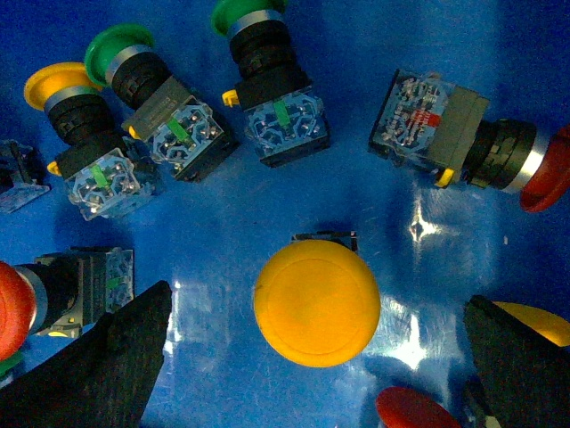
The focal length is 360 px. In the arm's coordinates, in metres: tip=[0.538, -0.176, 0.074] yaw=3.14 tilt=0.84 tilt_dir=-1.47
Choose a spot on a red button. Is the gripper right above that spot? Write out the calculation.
Red button: at (543, 170)
Where the gripper would land: (315, 294)
Offset right in the picture ≈ 0.083 m
Offset up in the picture ≈ 0.047 m
Picture right, in the arm's axes = (cos(yaw), sin(yaw)) = (cos(3.14), sin(3.14)) = (-1.000, 0.002)
Picture up, in the arm's axes = (-sin(yaw), cos(yaw)) = (-0.002, -1.000)
Move = offset right × picture right + offset up × picture up = 0.083 × (-1.000, 0.002) + 0.047 × (-0.002, -1.000) = (-0.083, -0.047) m
Target = tip + move = (0.538, -0.176) + (-0.083, -0.047) = (0.455, -0.223) m
Distance to move = √((-0.083)² + (-0.047)²) = 0.095 m
Lined up (within 0.02 m)? 0.095 ≥ 0.02, so no
